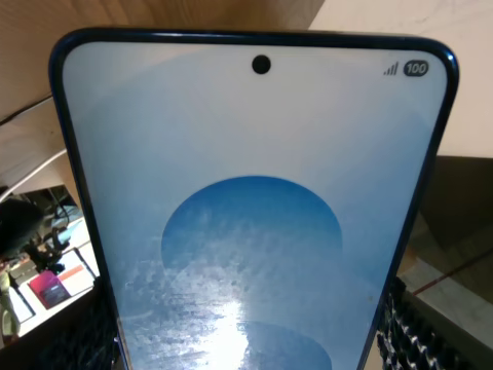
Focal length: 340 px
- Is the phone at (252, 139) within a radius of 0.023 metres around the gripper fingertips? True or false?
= false
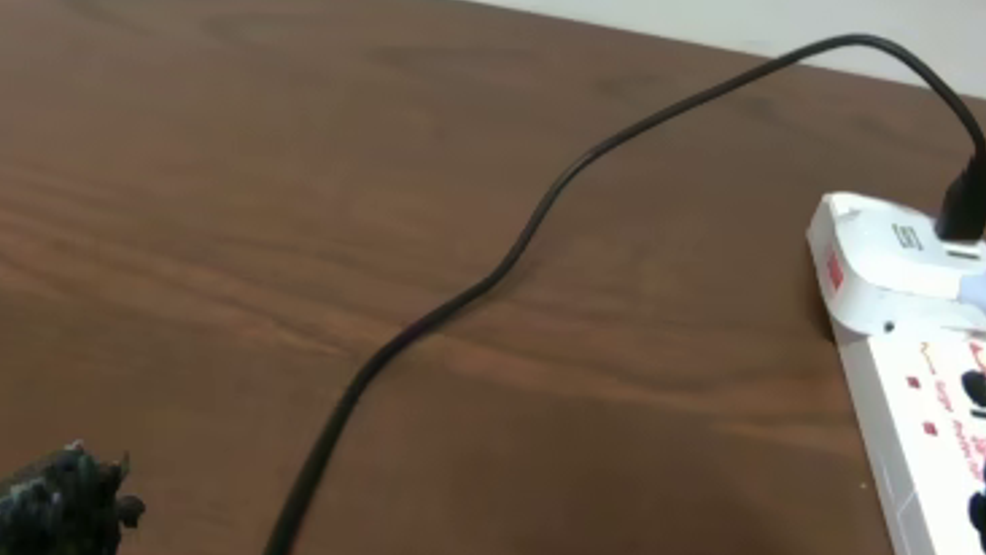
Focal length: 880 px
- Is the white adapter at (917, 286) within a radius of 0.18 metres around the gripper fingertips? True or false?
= false
